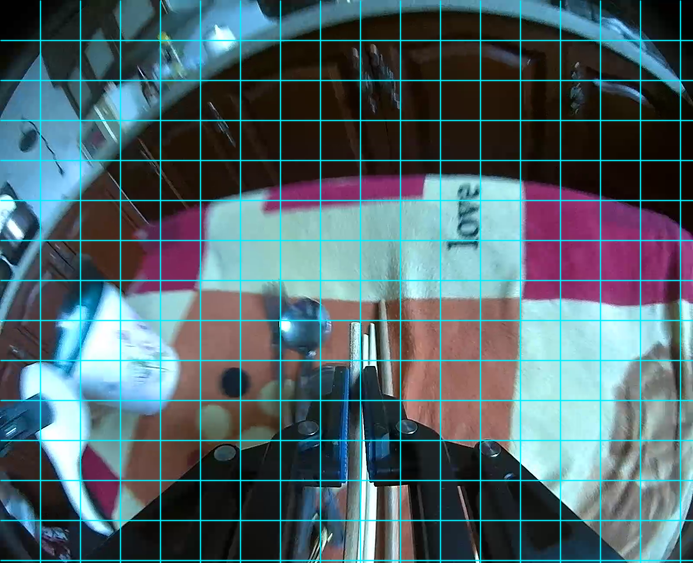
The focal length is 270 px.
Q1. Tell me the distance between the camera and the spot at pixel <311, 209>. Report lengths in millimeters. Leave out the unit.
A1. 236

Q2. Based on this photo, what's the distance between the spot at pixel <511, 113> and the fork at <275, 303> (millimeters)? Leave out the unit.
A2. 567

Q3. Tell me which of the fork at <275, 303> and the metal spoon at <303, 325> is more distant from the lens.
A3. fork

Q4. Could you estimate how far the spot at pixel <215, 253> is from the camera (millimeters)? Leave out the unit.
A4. 291

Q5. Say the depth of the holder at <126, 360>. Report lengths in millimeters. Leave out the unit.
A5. 169

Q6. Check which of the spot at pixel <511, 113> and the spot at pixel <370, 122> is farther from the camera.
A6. spot at pixel <370, 122>

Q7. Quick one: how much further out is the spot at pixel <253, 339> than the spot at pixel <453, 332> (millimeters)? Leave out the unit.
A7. 52

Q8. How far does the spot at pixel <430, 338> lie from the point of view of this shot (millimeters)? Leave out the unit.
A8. 181

